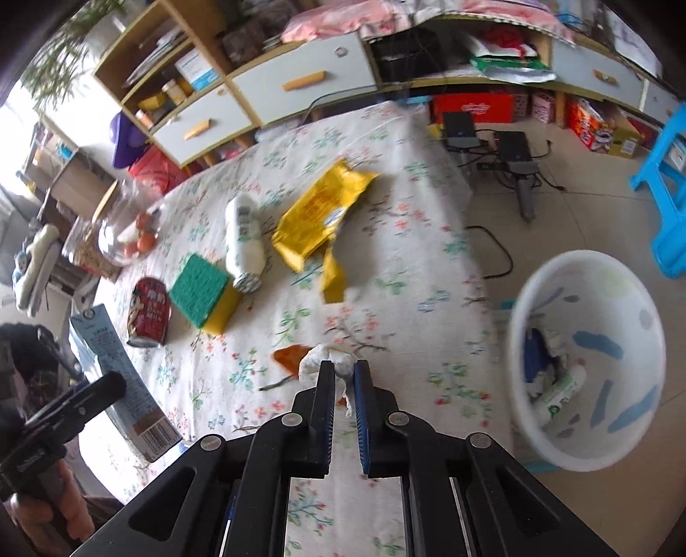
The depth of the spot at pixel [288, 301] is 23 centimetres.
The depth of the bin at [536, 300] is 17 centimetres.
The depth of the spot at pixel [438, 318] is 18 centimetres.
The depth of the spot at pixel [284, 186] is 30 centimetres.
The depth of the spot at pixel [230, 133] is 69 centimetres.
